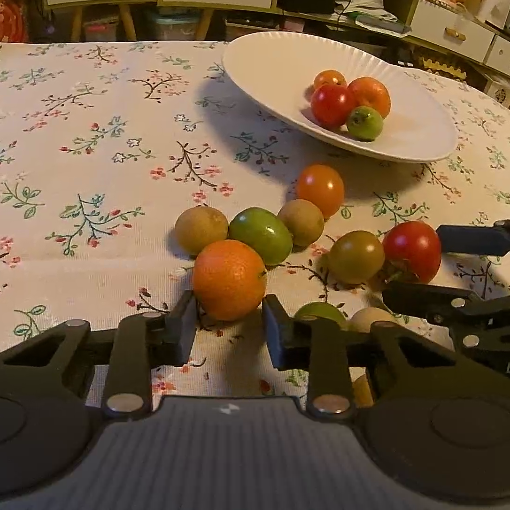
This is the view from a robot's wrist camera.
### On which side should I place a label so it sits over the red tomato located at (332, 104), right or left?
right

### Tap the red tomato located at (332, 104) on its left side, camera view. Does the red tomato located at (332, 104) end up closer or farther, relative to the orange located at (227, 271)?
farther

